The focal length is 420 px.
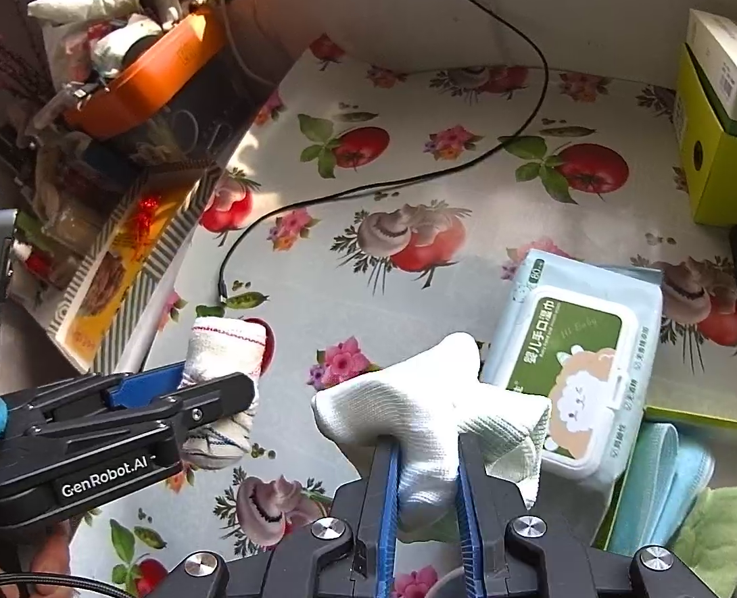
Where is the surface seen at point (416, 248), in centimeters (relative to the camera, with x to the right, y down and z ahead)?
(3.9, -4.2, 34.4)

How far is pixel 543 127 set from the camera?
36.4cm

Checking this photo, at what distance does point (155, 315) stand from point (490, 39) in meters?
0.509

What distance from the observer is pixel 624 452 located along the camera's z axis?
0.526 ft

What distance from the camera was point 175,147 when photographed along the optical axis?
541mm

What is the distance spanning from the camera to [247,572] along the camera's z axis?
69 millimetres

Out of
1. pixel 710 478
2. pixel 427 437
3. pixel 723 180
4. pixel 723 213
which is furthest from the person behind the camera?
pixel 723 213

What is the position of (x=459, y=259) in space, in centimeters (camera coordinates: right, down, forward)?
(7.1, -3.2, 32.2)

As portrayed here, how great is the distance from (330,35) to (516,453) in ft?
1.786

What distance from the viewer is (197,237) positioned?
1.426 ft

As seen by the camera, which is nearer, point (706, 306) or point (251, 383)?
point (251, 383)

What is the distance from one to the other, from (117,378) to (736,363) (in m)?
0.383

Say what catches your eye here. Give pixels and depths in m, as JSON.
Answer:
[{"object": "white sock", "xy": [422, 415], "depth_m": 0.106}]

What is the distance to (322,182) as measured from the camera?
1.437ft

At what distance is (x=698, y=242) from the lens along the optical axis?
24.8 cm

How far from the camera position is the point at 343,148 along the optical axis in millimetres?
453

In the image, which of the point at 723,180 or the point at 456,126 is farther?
the point at 456,126

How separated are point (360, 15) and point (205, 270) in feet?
1.162
